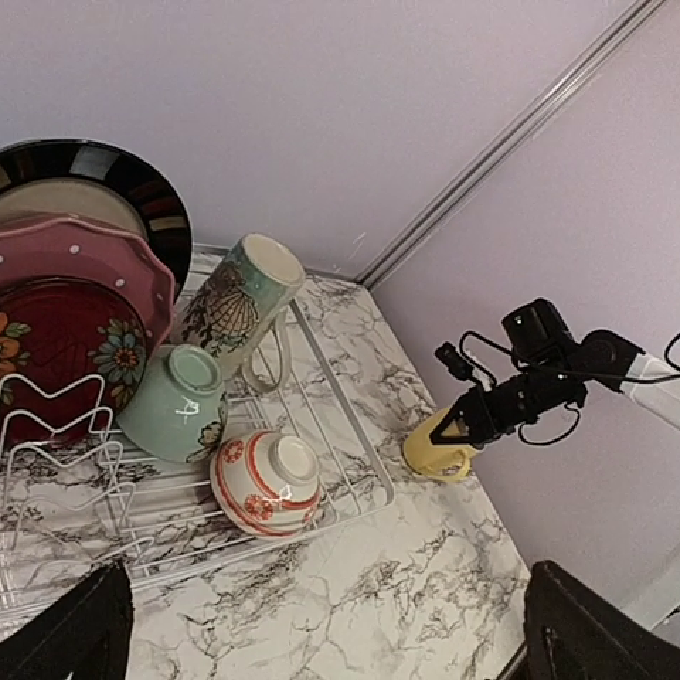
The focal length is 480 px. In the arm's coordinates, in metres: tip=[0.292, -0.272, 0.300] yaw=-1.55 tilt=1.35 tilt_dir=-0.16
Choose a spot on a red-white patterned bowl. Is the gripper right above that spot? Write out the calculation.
Red-white patterned bowl: at (268, 482)
Where the gripper would land: (62, 677)
Error right in the picture: about 0.114 m
Error up in the picture: about 0.190 m
Picture right, in the arm's axes = (cos(yaw), sin(yaw)) = (cos(-1.55), sin(-1.55)) = (0.021, -1.000)
Picture up, in the arm's axes = (-sin(yaw), cos(yaw)) = (1.000, 0.021)
Move = error right * picture right + error up * picture up = 0.114 * (0.021, -1.000) + 0.190 * (1.000, 0.021) = (0.192, -0.110) m
Goal = tip + move = (0.292, -0.272) + (0.192, -0.110) = (0.484, -0.382) m
Distance to move = sqrt(0.192^2 + (-0.110)^2) = 0.221 m
Lined up (within 0.02 m)? 0.221 >= 0.02, so no
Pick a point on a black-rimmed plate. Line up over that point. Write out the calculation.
Black-rimmed plate: at (150, 182)
Where the gripper would land: (62, 677)
Error right in the picture: about -0.087 m, ignoring height (the point only appears right of the landing spot because of the viewpoint)
Error up in the picture: about 0.271 m
Picture right, in the arm's axes = (cos(yaw), sin(yaw)) = (cos(-1.55), sin(-1.55)) = (0.021, -1.000)
Picture up, in the arm's axes = (-sin(yaw), cos(yaw)) = (1.000, 0.021)
Move = error right * picture right + error up * picture up = -0.087 * (0.021, -1.000) + 0.271 * (1.000, 0.021) = (0.269, 0.093) m
Goal = tip + move = (0.292, -0.272) + (0.269, 0.093) = (0.561, -0.179) m
Distance to move = sqrt(0.269^2 + 0.093^2) = 0.285 m
Lined up already (within 0.02 m)? 0.285 >= 0.02, so no
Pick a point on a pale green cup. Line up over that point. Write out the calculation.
Pale green cup: at (177, 410)
Where the gripper would land: (62, 677)
Error right in the picture: about 0.022 m
Error up in the picture: about 0.223 m
Picture right, in the arm's axes = (cos(yaw), sin(yaw)) = (cos(-1.55), sin(-1.55)) = (0.021, -1.000)
Picture up, in the arm's axes = (-sin(yaw), cos(yaw)) = (1.000, 0.021)
Move = error right * picture right + error up * picture up = 0.022 * (0.021, -1.000) + 0.223 * (1.000, 0.021) = (0.223, -0.017) m
Goal = tip + move = (0.292, -0.272) + (0.223, -0.017) = (0.515, -0.289) m
Distance to move = sqrt(0.223^2 + (-0.017)^2) = 0.224 m
Lined up already (within 0.02 m)? 0.224 >= 0.02, so no
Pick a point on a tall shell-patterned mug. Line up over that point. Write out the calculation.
Tall shell-patterned mug: at (231, 299)
Where the gripper would land: (62, 677)
Error right in the picture: about 0.028 m
Error up in the picture: about 0.330 m
Picture right, in the arm's axes = (cos(yaw), sin(yaw)) = (cos(-1.55), sin(-1.55)) = (0.021, -1.000)
Picture up, in the arm's axes = (-sin(yaw), cos(yaw)) = (1.000, 0.021)
Move = error right * picture right + error up * picture up = 0.028 * (0.021, -1.000) + 0.330 * (1.000, 0.021) = (0.331, -0.021) m
Goal = tip + move = (0.292, -0.272) + (0.331, -0.021) = (0.623, -0.293) m
Distance to move = sqrt(0.331^2 + (-0.021)^2) = 0.332 m
Lined up already (within 0.02 m)? 0.332 >= 0.02, so no
